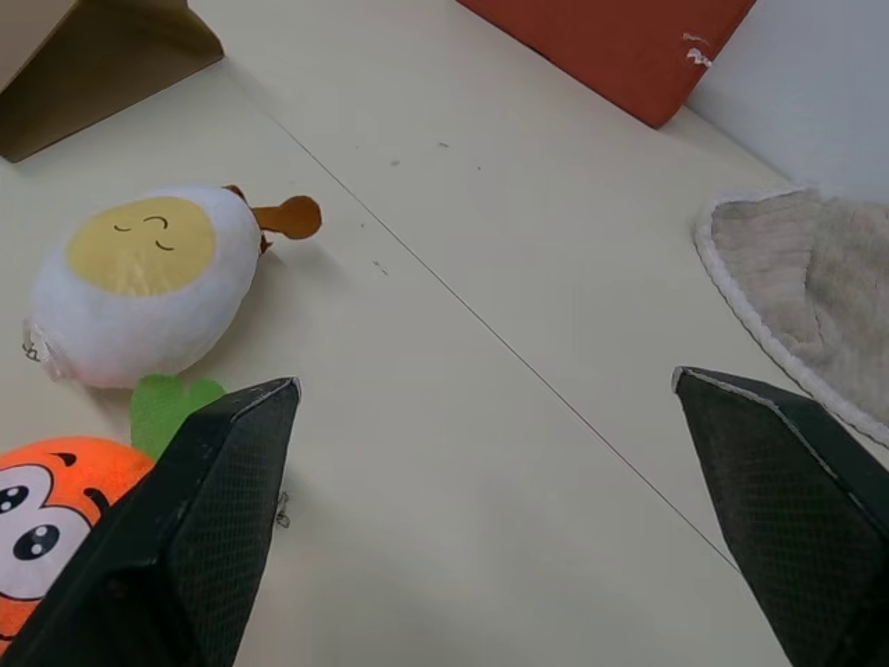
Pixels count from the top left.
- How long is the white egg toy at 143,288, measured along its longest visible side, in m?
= 0.100
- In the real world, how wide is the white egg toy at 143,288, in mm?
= 65
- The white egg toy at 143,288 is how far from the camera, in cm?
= 19.1
